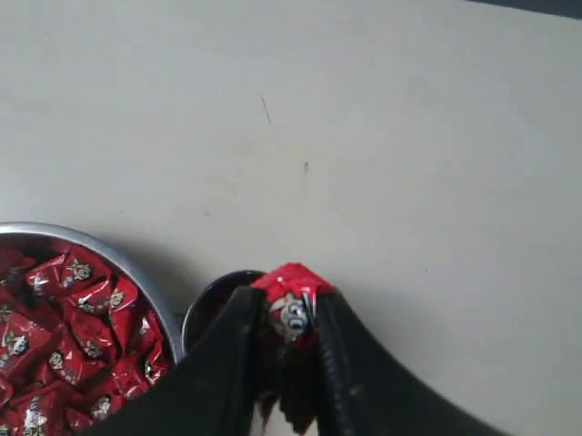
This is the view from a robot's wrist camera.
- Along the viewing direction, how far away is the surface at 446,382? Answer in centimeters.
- 30.6cm
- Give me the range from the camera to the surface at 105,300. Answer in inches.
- 11.6in
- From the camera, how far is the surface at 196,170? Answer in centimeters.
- 34.1cm
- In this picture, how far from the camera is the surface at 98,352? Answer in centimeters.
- 29.0cm
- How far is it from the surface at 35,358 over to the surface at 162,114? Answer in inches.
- 7.5in
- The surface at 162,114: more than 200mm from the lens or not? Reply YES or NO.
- YES
